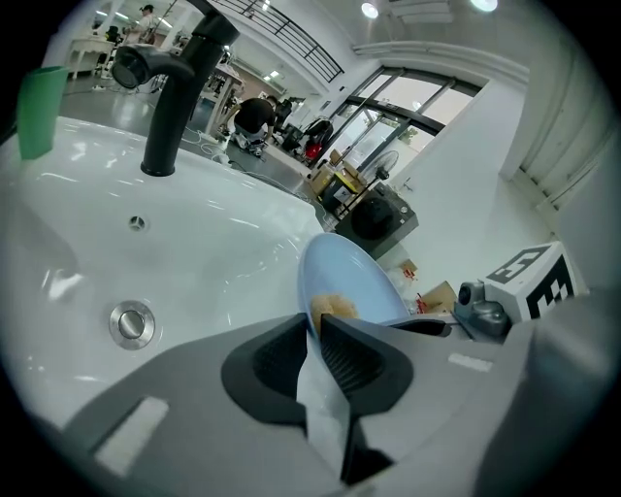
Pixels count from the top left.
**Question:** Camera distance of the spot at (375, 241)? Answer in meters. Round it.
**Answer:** 1.5 meters

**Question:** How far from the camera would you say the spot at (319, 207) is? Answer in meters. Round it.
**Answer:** 2.1 meters

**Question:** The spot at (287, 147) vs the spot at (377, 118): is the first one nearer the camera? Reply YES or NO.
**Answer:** NO

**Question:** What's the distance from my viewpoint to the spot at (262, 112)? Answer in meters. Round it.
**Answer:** 1.3 meters

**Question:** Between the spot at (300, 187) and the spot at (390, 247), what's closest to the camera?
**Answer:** the spot at (390, 247)

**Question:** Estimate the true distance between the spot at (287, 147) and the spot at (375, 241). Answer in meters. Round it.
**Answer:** 3.9 meters

